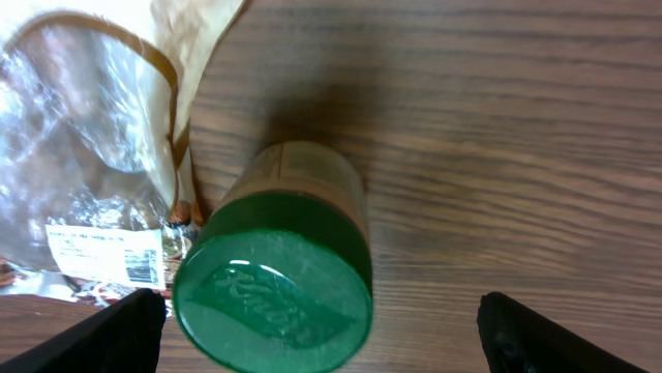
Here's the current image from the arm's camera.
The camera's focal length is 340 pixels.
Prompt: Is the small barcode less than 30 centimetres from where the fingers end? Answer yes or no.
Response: Yes.

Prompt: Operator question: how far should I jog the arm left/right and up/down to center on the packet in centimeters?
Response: 8.9 centimetres to the left, 6.1 centimetres up.

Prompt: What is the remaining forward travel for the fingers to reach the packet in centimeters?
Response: 6.8 centimetres.

